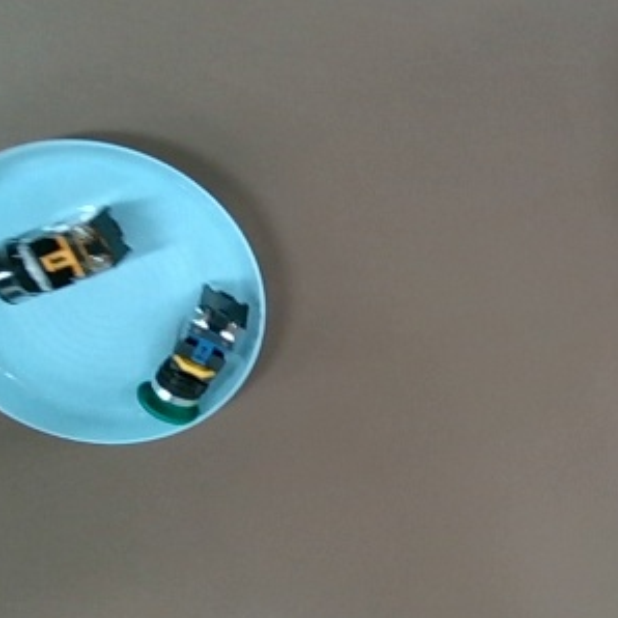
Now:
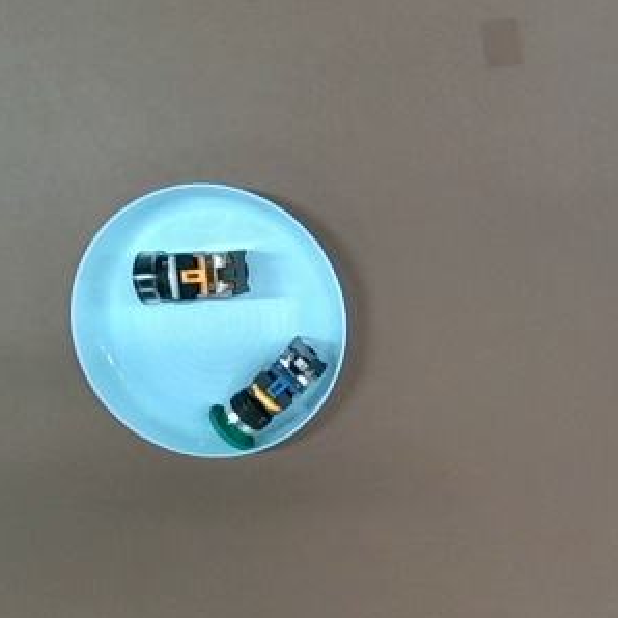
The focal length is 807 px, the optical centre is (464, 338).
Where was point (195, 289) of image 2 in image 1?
[67, 273]
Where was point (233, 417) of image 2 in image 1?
[164, 394]
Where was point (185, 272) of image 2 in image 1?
[47, 259]
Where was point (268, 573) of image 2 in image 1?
[260, 522]
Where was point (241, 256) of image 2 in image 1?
[105, 217]
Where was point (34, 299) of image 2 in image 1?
out of view
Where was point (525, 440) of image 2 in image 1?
[487, 319]
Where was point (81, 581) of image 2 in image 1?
[71, 587]
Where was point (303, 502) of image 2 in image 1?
[272, 447]
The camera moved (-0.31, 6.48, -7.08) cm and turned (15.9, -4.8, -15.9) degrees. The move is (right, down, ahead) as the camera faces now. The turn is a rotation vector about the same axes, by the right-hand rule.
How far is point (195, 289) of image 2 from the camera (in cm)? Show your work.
Same point in image 1: (67, 273)
Lens distortion: small
With the camera's turn undone = (67, 273) rotated by (-15.9, 4.8, 15.9) degrees = (149, 400)
Disparity in y = 400 − 289 = 111 px
Pixels from centre = 400 − 338 = 62 px
Depth = (focal length × move down − pixels from centre × move ahead) / disparity = (807 × 6.48 − 62 × (-7.08)) / 111 = (5229.36 − (-438.96)) / 111 = 5668.32 / 111 = 51.1 cm
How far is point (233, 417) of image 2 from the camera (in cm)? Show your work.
Same point in image 1: (164, 394)
Lens distortion: small
With the camera's turn undone = (164, 394) rotated by (-15.9, 4.8, 15.9) degrees = (192, 542)
Disparity in y = 542 − 417 = 125 px
Pixels from centre = 542 − 338 = 204 px
Depth = (focal length × move down − pixels from centre × move ahead) / disparity = (807 × 6.48 − 204 × (-7.08)) / 125 = (5229.36 − (-1444.32)) / 125 = 6673.68 / 125 = 53.4 cm
